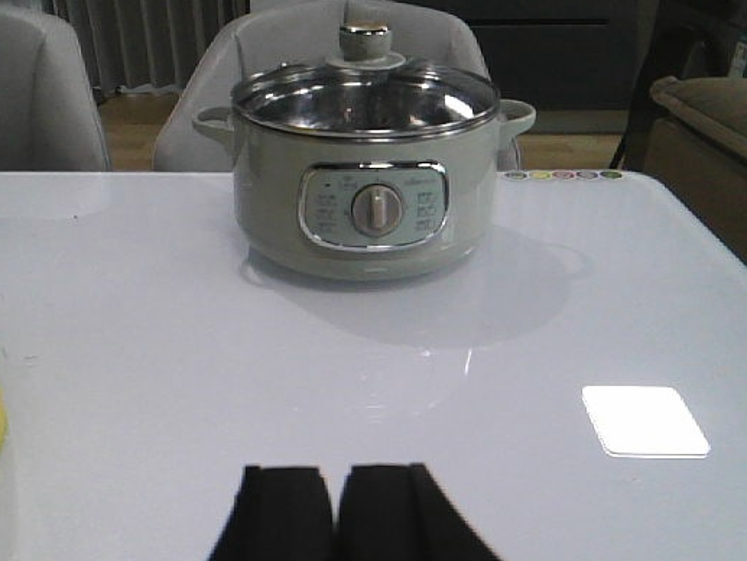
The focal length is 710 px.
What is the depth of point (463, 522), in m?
0.10
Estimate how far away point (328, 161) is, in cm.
55.2
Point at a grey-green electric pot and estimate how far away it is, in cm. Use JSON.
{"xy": [363, 151], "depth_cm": 54.5}
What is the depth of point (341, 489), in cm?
42.0
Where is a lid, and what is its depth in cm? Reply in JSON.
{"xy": [369, 93], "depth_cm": 61.6}
